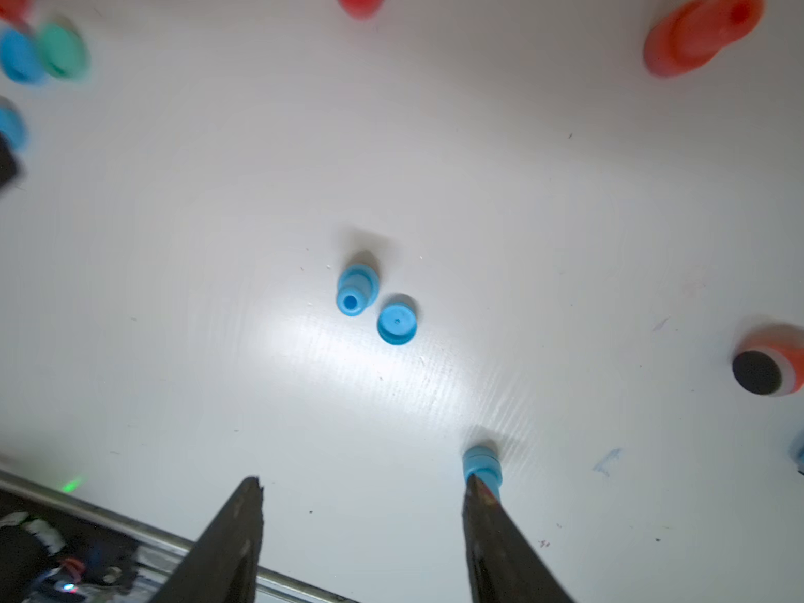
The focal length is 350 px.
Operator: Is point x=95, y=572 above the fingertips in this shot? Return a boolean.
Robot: False.
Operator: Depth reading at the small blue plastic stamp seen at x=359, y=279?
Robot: 0.214m from the camera.
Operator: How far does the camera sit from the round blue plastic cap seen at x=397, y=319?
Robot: The depth is 0.231m.
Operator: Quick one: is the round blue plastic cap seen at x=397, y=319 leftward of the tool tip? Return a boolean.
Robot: False
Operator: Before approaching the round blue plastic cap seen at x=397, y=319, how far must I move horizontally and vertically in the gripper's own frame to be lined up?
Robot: The alignment correction needed for the round blue plastic cap seen at x=397, y=319 in the gripper frame is 0.022m right and 0.024m down.
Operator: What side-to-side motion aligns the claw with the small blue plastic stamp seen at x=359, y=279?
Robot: Roughly 0.003m left for the small blue plastic stamp seen at x=359, y=279.
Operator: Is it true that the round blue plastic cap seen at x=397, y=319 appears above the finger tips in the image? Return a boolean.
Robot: True.
